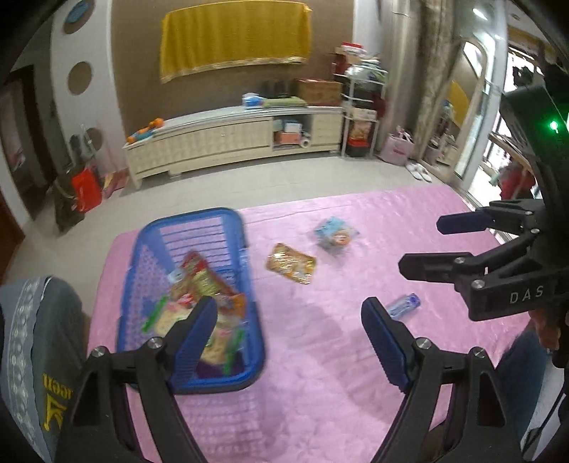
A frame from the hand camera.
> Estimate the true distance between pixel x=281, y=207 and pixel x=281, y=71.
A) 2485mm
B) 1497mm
B
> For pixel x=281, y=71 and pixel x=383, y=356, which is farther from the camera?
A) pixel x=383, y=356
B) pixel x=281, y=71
B
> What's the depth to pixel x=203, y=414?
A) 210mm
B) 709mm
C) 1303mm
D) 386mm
A
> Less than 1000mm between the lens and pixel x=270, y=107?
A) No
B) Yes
A
